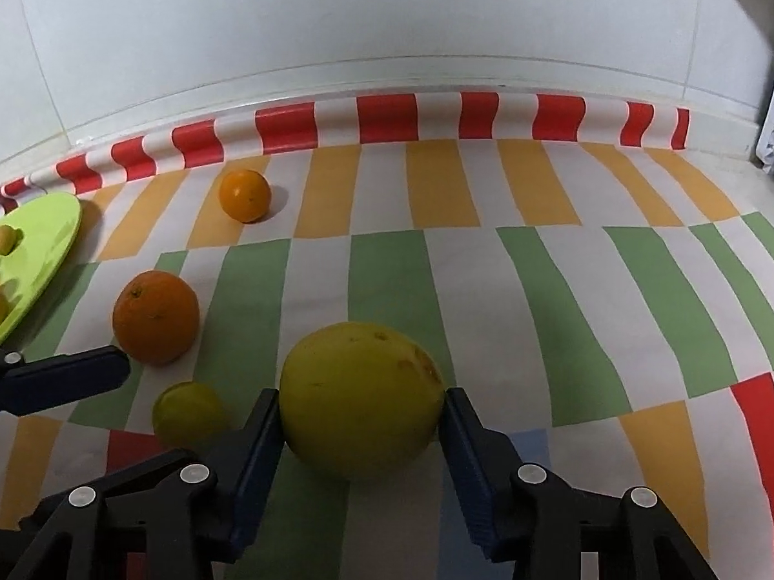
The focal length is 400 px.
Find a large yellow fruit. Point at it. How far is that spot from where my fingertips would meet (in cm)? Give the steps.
Where the fingertips would meet: pixel (365, 400), depth ≈ 12.9 cm
Large yellow fruit: pixel (361, 396), depth ≈ 9.9 cm
Ahead = object depth - fingertip depth = 9.9 - 12.9 = -3.0 cm
Right of the fingertips ≈ -0.1 cm
Down from the fingertips ≈ -1.0 cm
Distance = √(ahead² + right² + down²) = √((-3.0)² + (-0.1)² + (-1.0)²) = 3.2 cm
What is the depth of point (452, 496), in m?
0.116
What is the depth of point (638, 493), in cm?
6.4
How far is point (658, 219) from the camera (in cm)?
20.3
